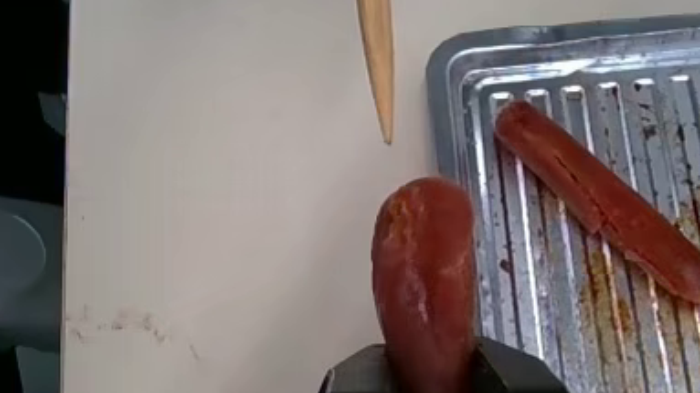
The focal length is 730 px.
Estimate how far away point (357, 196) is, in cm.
26.3
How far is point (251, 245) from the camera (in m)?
0.263
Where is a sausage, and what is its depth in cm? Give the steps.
Pixel: (611, 211)
Edges: (586, 230), (626, 184)
Size in the image = √((626 - 586)² + (230 - 184)²) = 61 px
True size ≈ 1.9 cm
Depth = focal length · true size / size in the image = 730 · 1.9 / 61 = 22.7 cm
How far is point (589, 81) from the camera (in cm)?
25.5
